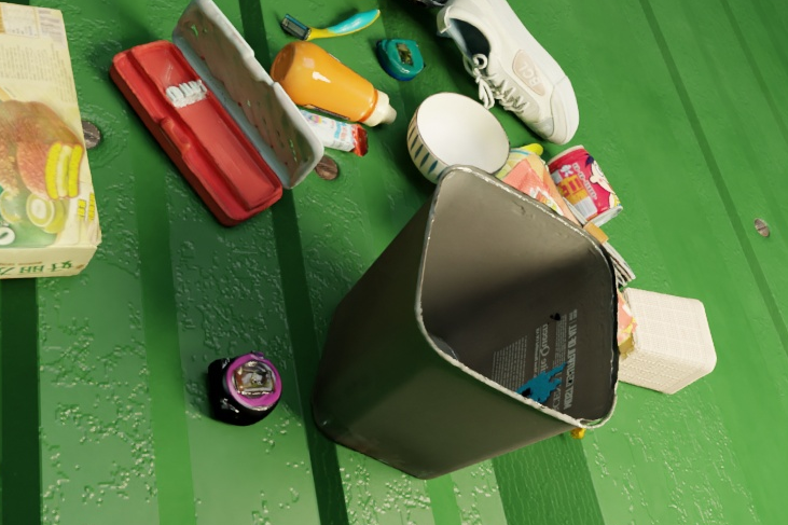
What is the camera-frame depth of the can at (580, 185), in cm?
121.7
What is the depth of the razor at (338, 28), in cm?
115.0
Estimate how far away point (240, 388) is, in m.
0.81
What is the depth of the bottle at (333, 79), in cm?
107.1
